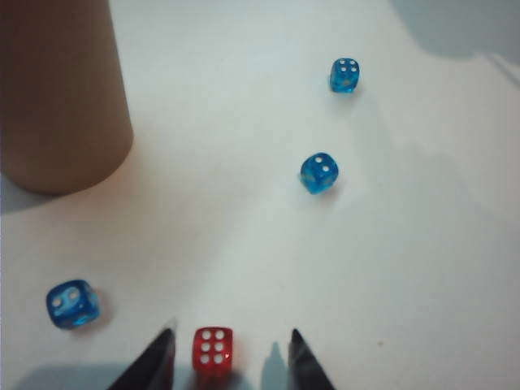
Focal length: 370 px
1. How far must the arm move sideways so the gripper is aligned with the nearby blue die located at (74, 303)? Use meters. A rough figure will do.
It comes to 0.05 m to the left.
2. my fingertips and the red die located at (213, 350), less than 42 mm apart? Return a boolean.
True
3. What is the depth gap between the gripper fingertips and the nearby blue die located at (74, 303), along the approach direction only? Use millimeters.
18 mm ahead.
